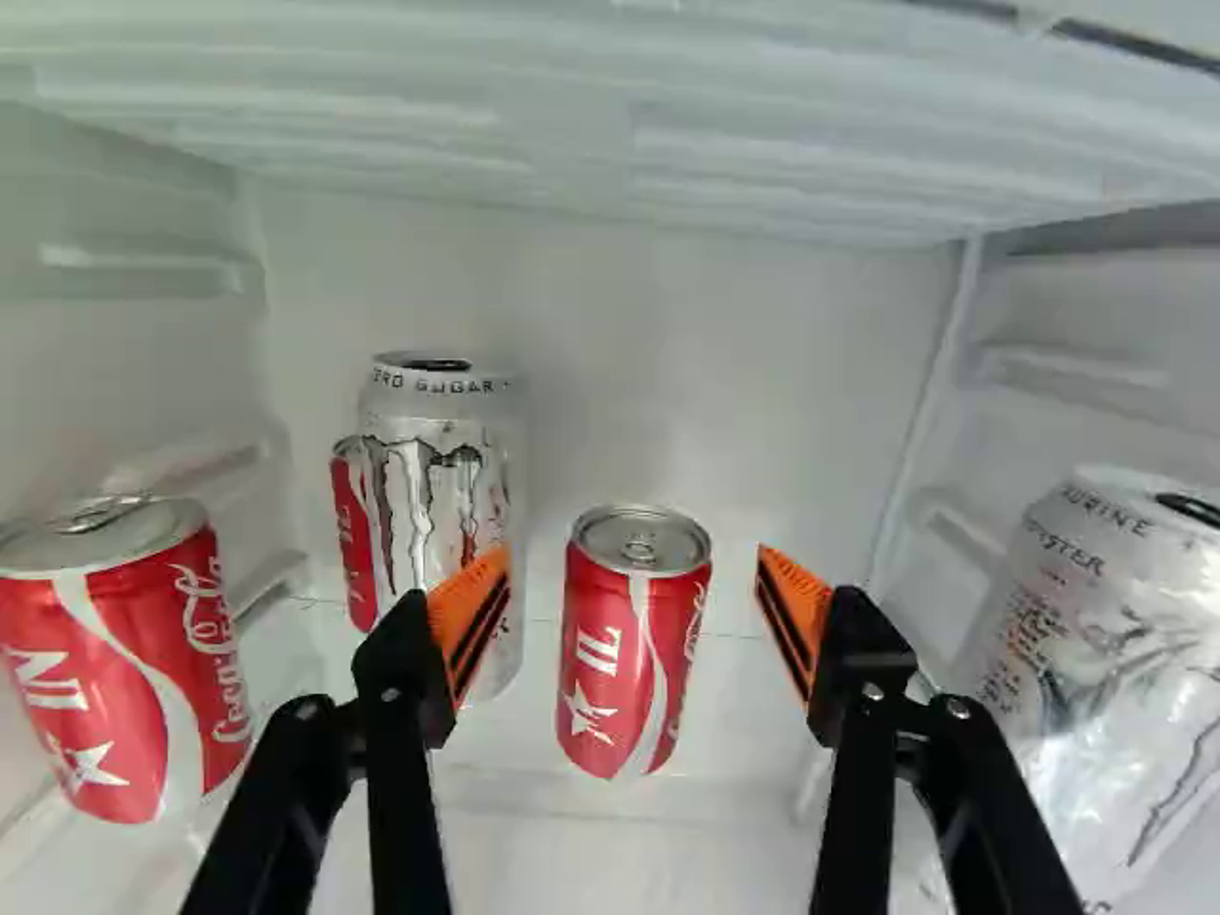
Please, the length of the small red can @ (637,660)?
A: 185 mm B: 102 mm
B
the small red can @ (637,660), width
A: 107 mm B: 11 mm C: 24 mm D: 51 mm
D
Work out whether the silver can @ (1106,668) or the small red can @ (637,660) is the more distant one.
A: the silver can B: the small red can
B
